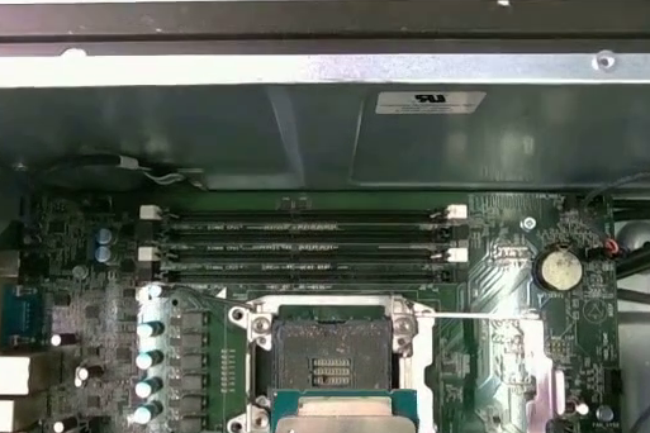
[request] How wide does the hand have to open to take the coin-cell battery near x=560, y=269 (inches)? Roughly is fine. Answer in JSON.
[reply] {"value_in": 1}
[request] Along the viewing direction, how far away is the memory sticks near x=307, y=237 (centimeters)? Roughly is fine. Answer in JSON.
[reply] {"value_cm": 25}
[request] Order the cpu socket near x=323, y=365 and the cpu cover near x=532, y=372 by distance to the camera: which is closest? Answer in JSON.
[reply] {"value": "cpu cover"}
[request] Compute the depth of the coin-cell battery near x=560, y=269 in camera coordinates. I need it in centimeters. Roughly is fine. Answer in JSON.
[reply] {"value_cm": 25}
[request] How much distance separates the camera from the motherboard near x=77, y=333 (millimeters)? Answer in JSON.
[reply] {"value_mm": 254}
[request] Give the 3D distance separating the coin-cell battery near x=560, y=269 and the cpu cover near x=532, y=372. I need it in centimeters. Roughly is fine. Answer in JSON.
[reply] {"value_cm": 7}
